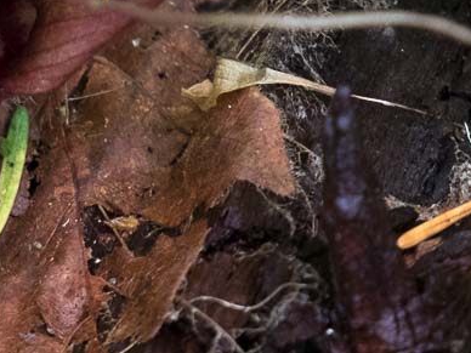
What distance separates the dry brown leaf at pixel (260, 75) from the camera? 12.7 cm
